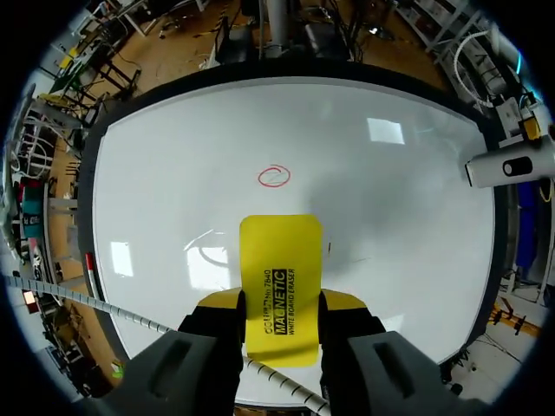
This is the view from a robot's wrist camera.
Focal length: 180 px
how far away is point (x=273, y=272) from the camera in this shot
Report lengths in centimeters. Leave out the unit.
9.4
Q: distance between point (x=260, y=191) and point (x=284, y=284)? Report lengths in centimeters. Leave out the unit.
13.9
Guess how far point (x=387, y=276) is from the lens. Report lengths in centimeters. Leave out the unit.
20.6
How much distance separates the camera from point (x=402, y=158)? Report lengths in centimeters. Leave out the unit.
20.7
